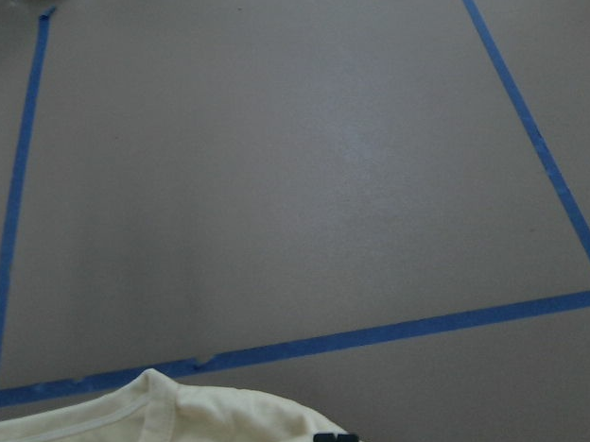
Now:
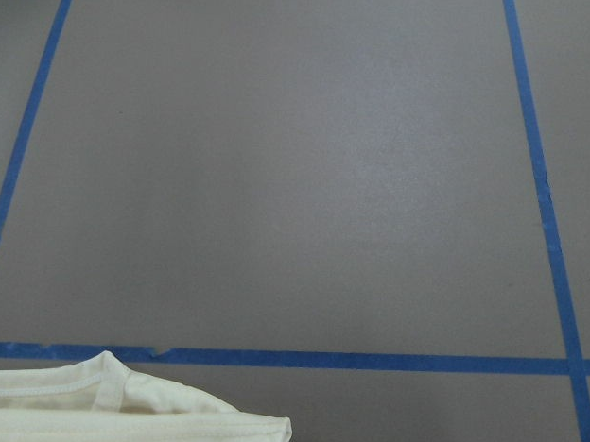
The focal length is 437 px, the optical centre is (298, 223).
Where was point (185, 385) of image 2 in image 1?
[238, 389]
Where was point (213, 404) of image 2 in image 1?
[272, 401]
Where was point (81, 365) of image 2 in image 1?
[123, 391]
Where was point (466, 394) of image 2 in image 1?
[521, 340]
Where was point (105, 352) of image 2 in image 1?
[148, 370]
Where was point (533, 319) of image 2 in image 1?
[563, 258]
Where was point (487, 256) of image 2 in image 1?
[504, 208]
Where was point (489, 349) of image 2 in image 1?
[530, 294]
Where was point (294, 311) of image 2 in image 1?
[333, 293]
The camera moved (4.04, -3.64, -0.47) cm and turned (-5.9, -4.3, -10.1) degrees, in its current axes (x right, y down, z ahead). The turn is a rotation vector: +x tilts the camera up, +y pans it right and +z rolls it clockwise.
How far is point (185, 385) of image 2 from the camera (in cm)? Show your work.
In image 1: (238, 389)
Lens distortion: small
Without the rotation = (238, 389) rotated by (5.9, 4.3, 10.1) degrees = (249, 329)
Disparity in x = 249 − 185 = 64 px
Pixels from centre = 249 − 298 = -49 px
Depth = (focal length × move right − pixels from centre × move ahead) ÷ disparity = (437 × 4.04 − (-49) × (-0.47)) ÷ 64 = (1765.48 − 23.03) ÷ 64 = 1742.45 ÷ 64 = 27.2 cm
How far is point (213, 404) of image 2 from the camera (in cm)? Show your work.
In image 1: (272, 401)
Lens distortion: small
Without the rotation = (272, 401) rotated by (5.9, 4.3, 10.1) degrees = (279, 346)
Disparity in x = 279 − 213 = 66 px
Pixels from centre = 279 − 298 = -19 px
Depth = (focal length × move right − pixels from centre × move ahead) ÷ disparity = (437 × 4.04 − (-19) × (-0.47)) ÷ 66 = (1765.48 − 8.93) ÷ 66 = 1756.55 ÷ 66 = 26.6 cm
